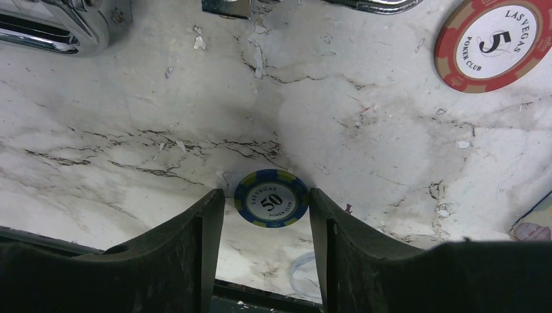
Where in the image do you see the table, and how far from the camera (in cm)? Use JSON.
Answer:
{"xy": [390, 130], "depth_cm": 12.9}

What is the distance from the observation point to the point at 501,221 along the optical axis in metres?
0.16

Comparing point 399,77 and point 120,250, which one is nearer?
point 120,250

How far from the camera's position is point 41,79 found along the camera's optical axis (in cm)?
11.8

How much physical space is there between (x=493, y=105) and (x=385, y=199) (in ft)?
0.21

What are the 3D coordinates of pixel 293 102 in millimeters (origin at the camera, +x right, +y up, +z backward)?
(7, 24, -122)

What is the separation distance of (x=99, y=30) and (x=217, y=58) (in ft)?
0.13

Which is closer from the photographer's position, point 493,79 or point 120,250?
point 120,250

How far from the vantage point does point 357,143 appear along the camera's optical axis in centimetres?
13.3

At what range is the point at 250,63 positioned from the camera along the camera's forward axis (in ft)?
0.37

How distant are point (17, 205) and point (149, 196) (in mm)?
79

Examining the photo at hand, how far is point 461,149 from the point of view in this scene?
0.13 m

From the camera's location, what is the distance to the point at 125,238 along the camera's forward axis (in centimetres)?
17.5

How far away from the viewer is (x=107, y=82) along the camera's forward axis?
118 millimetres

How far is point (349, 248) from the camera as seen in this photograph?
2.83 inches

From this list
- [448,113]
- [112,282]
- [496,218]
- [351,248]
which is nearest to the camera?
[112,282]

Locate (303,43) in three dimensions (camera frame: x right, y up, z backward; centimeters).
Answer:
(1.0, 4.4, -10.8)

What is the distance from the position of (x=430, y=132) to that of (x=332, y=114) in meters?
0.05
